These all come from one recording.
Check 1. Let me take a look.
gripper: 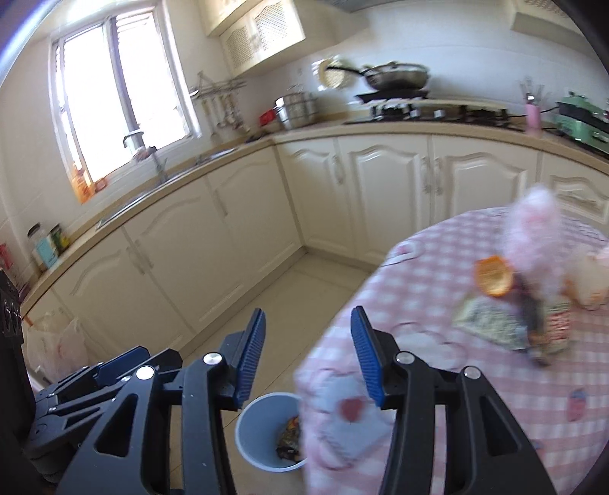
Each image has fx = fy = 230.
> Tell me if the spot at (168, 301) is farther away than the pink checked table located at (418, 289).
Yes
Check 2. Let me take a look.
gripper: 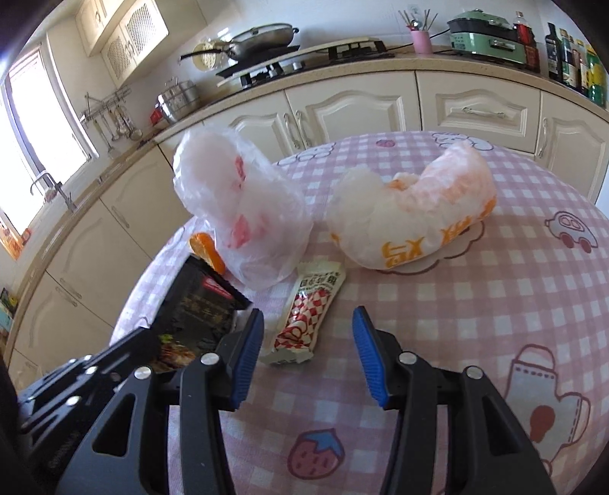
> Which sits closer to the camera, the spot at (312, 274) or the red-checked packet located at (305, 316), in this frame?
The red-checked packet located at (305, 316)
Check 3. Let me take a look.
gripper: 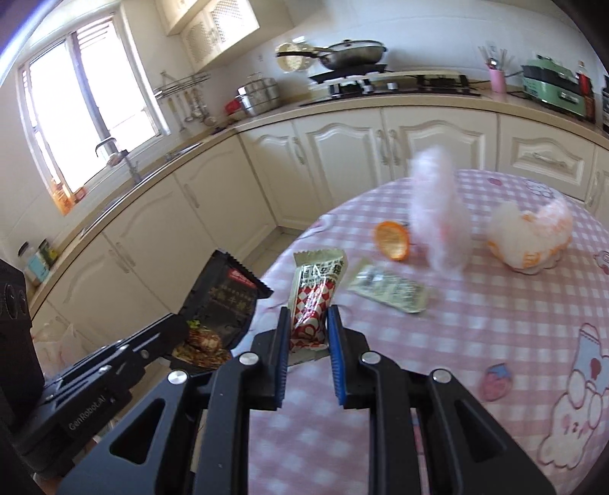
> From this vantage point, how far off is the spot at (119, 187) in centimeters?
110.5 cm
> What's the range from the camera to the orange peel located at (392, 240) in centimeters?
22.2 cm
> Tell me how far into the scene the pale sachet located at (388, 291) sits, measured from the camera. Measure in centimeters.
20.3 cm
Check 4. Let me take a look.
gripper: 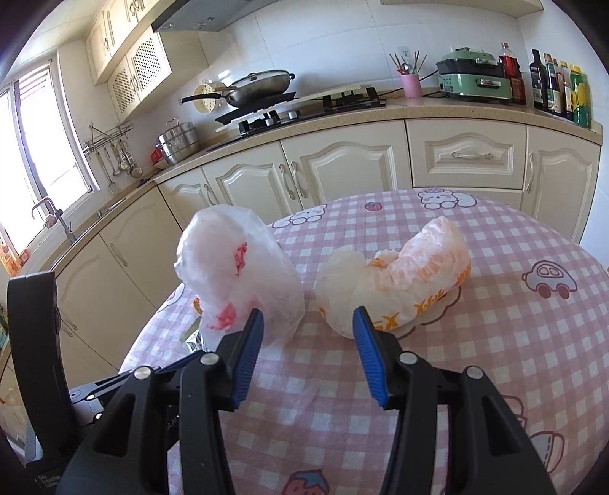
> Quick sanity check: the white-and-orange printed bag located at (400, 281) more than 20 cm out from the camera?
No
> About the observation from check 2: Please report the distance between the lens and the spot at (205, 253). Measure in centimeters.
17.2 cm
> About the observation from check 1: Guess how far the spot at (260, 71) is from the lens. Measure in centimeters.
134.5 cm
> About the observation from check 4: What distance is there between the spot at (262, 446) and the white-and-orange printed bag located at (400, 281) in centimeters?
14.2 cm
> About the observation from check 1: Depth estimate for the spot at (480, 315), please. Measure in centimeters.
16.6 cm
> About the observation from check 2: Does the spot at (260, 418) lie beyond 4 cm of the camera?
Yes
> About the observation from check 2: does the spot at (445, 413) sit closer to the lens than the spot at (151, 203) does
Yes
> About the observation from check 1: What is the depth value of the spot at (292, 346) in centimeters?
101.5 cm
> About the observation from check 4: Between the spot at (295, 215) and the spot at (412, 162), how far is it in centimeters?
49.1 cm
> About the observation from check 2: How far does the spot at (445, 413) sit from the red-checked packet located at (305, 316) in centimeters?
9.5 cm
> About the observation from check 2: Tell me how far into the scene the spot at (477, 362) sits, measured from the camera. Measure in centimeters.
8.9 cm
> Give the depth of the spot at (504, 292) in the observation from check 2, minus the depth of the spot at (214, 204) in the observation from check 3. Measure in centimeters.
-104.0 cm
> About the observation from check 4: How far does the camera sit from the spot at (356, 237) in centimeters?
25.6 cm
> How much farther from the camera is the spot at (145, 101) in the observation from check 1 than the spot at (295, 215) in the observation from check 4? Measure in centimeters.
75.9 cm
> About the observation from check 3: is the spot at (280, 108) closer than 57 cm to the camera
No
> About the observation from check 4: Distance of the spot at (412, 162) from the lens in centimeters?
61.7 cm
